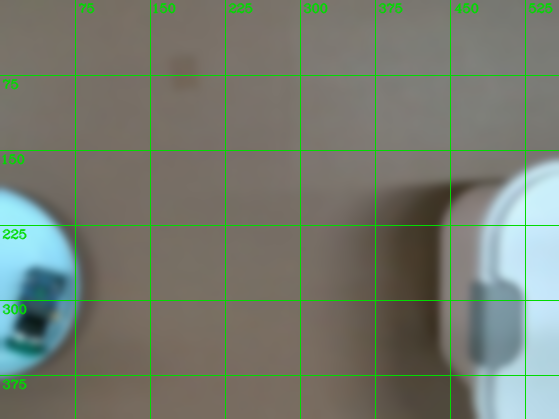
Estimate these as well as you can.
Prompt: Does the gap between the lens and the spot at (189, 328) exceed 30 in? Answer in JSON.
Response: {"answer": false}

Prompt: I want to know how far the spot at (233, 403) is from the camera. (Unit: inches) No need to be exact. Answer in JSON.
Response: {"answer_in": 23}

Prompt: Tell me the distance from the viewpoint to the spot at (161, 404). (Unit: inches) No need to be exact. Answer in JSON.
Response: {"answer_in": 23}

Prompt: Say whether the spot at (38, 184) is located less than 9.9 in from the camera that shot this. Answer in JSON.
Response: {"answer": false}

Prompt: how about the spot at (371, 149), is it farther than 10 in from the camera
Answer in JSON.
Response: {"answer": true}

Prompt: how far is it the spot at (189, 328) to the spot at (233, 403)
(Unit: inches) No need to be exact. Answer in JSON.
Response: {"answer_in": 4}

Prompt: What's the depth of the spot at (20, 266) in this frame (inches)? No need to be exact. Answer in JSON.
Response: {"answer_in": 21}

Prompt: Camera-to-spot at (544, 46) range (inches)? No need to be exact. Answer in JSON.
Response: {"answer_in": 24}

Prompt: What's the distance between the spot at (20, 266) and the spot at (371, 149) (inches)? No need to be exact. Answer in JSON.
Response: {"answer_in": 14}

